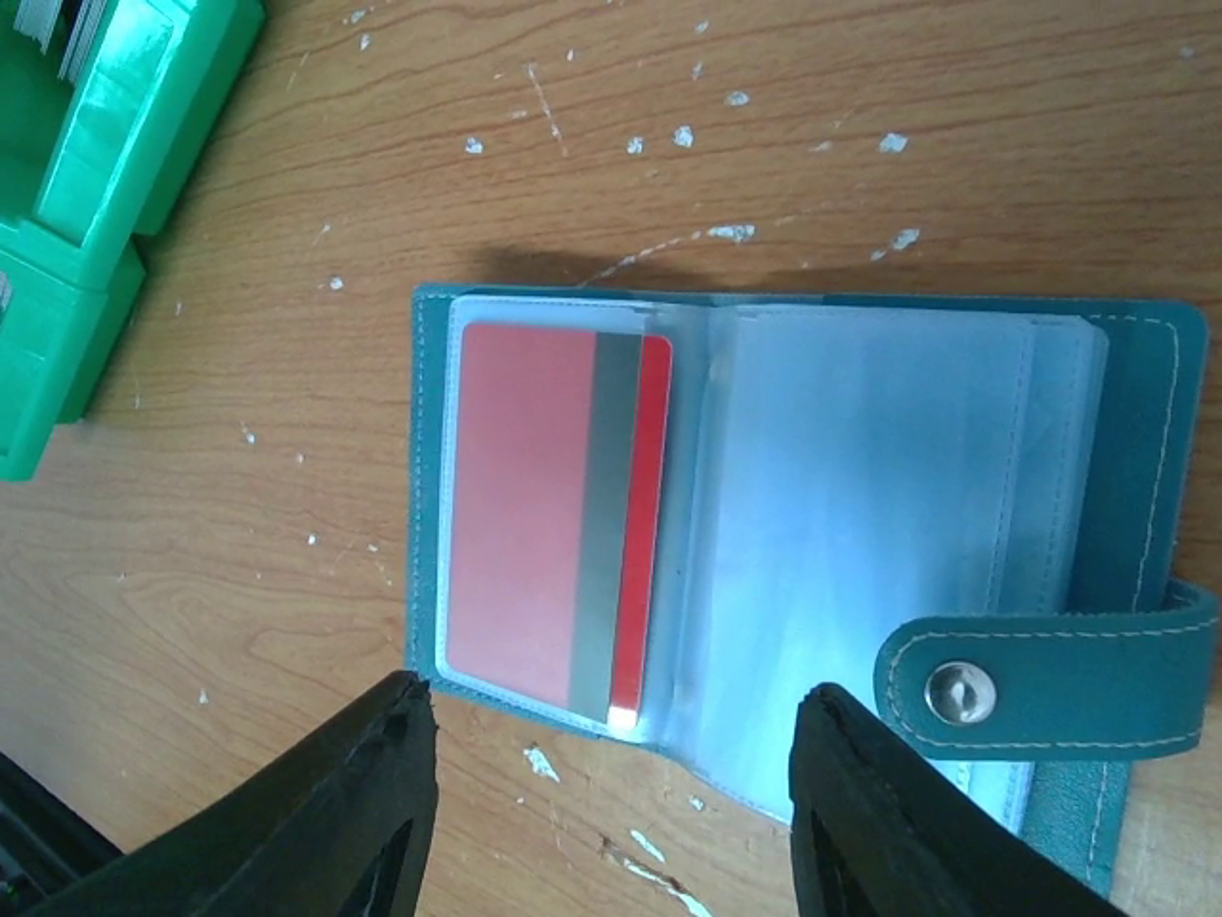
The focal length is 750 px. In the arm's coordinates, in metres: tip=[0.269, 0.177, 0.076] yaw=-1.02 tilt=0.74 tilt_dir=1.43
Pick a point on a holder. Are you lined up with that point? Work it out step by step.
Holder: pixel (860, 461)
Going straight down, the gripper lands at: (784, 622)
Gap right in the image ≈ 0.014 m
Gap up in the image ≈ 0.030 m
Image right, in the arm's axes = (cos(yaw), sin(yaw)) = (cos(-1.02), sin(-1.02)) = (0.523, -0.852)
Image up, in the arm's axes = (-sin(yaw), cos(yaw)) = (0.852, 0.523)
Move = gap right · image right + gap up · image up = 0.014 · (0.523, -0.852) + 0.030 · (0.852, 0.523) = (0.033, 0.004) m
Target = tip + move = (0.269, 0.177) + (0.033, 0.004) = (0.302, 0.181) m
Distance to move = √(0.033² + 0.004²) = 0.033 m
Lined up (within 0.02 m)? 0.033 ≥ 0.02, so no
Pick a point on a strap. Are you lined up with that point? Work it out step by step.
Strap: pixel (1041, 677)
Going straight down, the gripper lands at: (784, 622)
Gap right in the image ≈ 0.042 m
Gap up in the image ≈ 0.000 m
Image right, in the arm's axes = (cos(yaw), sin(yaw)) = (cos(-1.02), sin(-1.02)) = (0.523, -0.852)
Image up, in the arm's axes = (-sin(yaw), cos(yaw)) = (0.852, 0.523)
Move = gap right · image right + gap up · image up = 0.042 · (0.523, -0.852) + 0.000 · (0.852, 0.523) = (0.022, -0.036) m
Target = tip + move = (0.269, 0.177) + (0.022, -0.036) = (0.291, 0.141) m
Distance to move = √(0.022² + (-0.036)²) = 0.042 m
Lined up (within 0.02 m)? 0.042 ≥ 0.02, so no
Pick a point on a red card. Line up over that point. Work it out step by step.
Red card: pixel (545, 518)
Going straight down, the gripper lands at: (784, 622)
Gap right in the image ≈ -0.056 m
Gap up in the image ≈ 0.017 m
Image right, in the arm's axes = (cos(yaw), sin(yaw)) = (cos(-1.02), sin(-1.02)) = (0.523, -0.852)
Image up, in the arm's axes = (-sin(yaw), cos(yaw)) = (0.852, 0.523)
Move = gap right · image right + gap up · image up = -0.056 · (0.523, -0.852) + 0.017 · (0.852, 0.523) = (-0.015, 0.057) m
Target = tip + move = (0.269, 0.177) + (-0.015, 0.057) = (0.254, 0.234) m
Distance to move = √((-0.015)² + 0.057²) = 0.059 m
Lined up before the move (within 0.02 m)? 0.059 ≥ 0.02, so no
